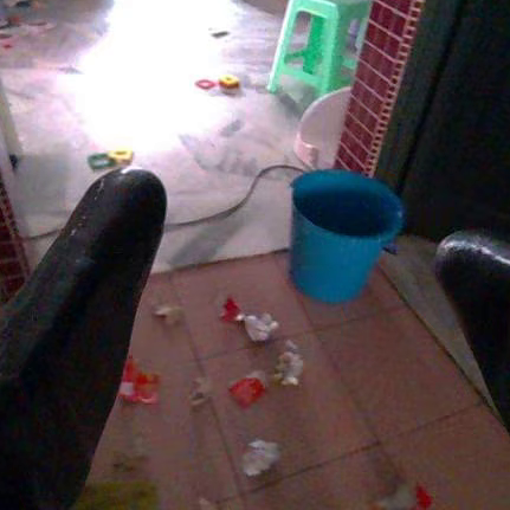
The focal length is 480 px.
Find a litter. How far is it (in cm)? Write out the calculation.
Pixel: (260, 456)
Edges: (243, 457), (278, 457)
Size in pixels = 278 - 243 = 35 px
Physical size ≈ 6.6 cm
Distance = focal length · physical size / size in pixels = 480 · 6.6 / 35 = 90.5 cm
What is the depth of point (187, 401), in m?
0.962
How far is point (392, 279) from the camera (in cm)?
129.1
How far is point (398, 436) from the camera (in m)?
0.957
